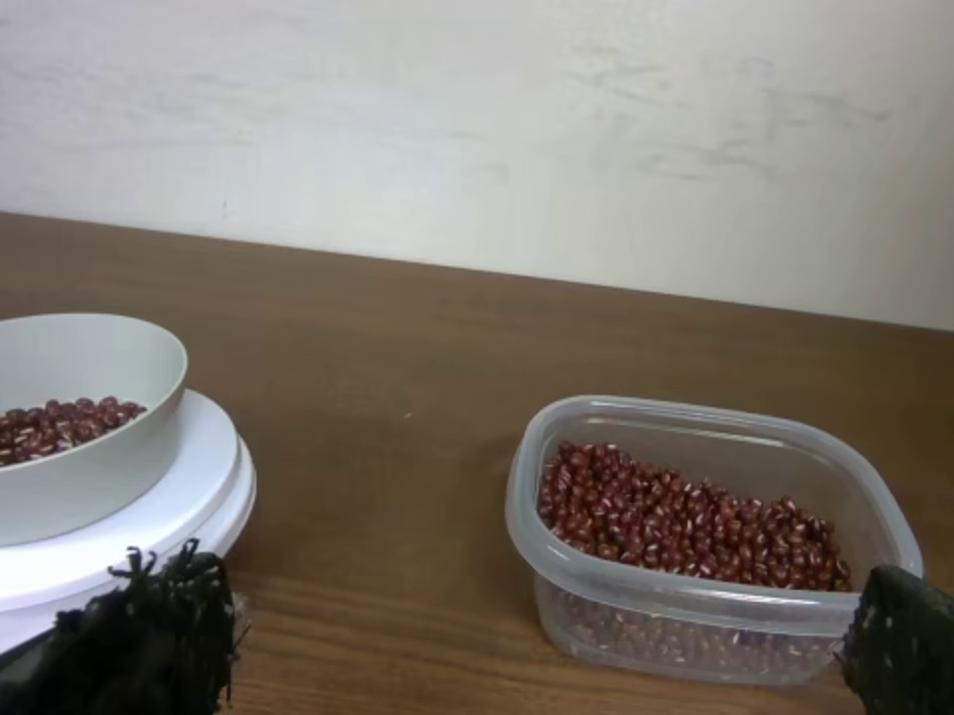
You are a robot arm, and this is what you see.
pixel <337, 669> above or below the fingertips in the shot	Below
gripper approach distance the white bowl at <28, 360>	20.4 cm
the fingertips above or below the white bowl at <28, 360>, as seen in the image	Below
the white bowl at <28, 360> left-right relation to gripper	Left
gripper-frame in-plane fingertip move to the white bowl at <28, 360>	25.2 cm left and 5.7 cm down
